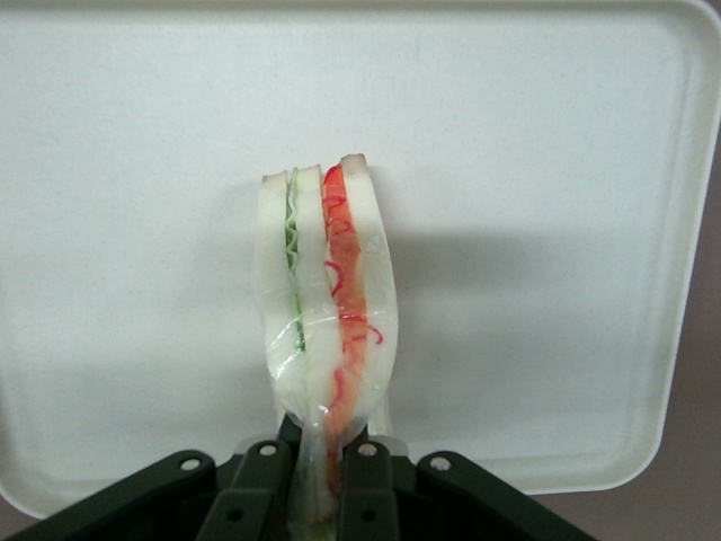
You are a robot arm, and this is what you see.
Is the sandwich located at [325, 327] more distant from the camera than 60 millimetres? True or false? true
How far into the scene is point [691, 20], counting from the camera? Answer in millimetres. 208
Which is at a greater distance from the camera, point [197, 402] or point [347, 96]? point [197, 402]
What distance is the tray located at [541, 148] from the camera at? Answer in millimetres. 220
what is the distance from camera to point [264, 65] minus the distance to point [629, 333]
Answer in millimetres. -45
